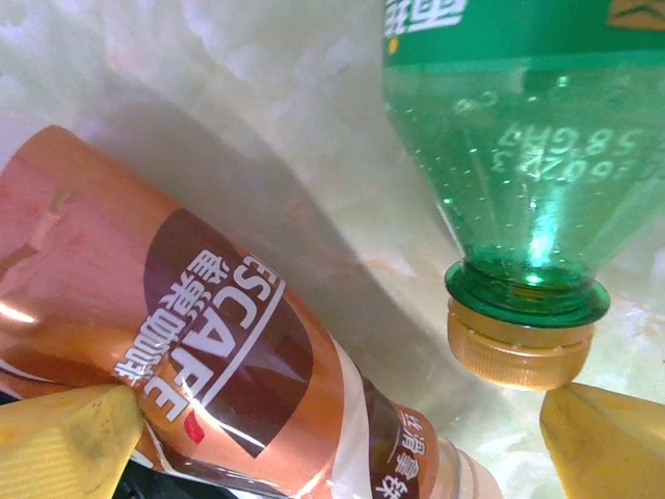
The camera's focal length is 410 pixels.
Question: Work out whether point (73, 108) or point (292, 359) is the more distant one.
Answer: Point (73, 108).

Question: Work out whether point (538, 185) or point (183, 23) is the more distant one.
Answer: Point (183, 23).

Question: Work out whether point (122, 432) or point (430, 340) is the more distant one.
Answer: Point (430, 340).

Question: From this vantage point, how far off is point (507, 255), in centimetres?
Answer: 7.7 cm.

